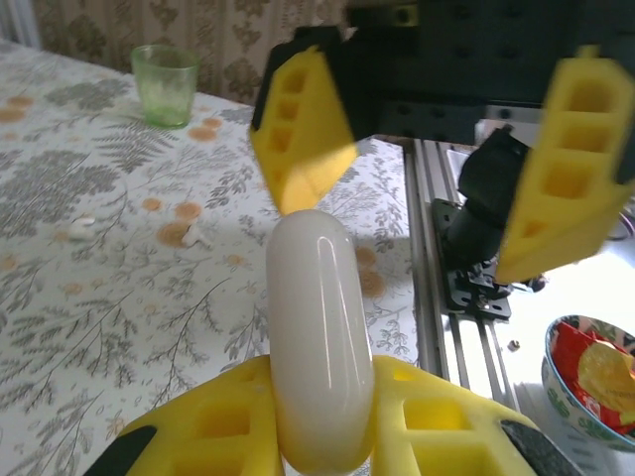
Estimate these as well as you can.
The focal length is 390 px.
distance from camera to the white charging case at pixel x=317, y=338? Answer in centimetres.

approximately 7.4 centimetres

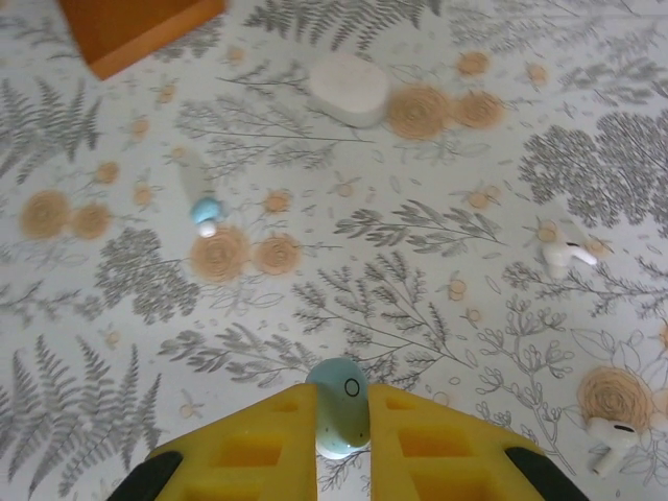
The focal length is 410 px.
distance from camera to the tabletop at pixel x=418, y=261? Answer in centimetres.

approximately 26.6 centimetres

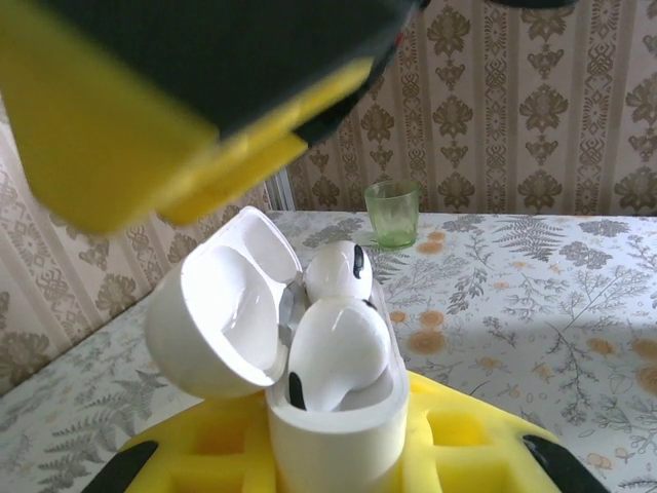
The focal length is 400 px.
distance from camera to the white charging case at pixel x=335, y=438? Answer in centimetres.

approximately 5.0 centimetres

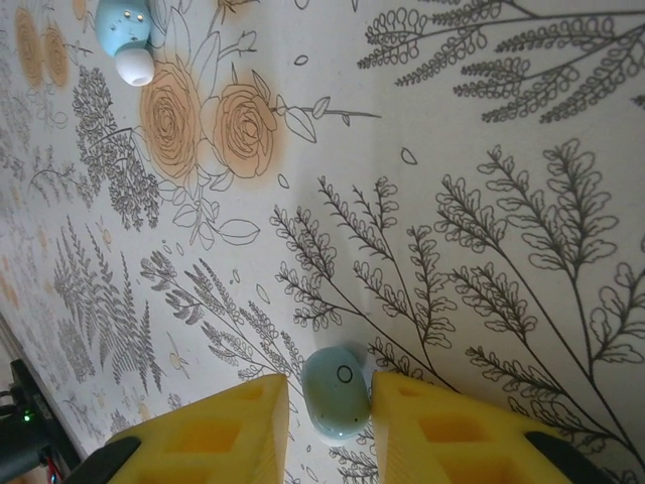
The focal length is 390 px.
distance from camera to the pale blue earbud at pixel x=338, y=391? Answer in centimetres.

approximately 9.3 centimetres

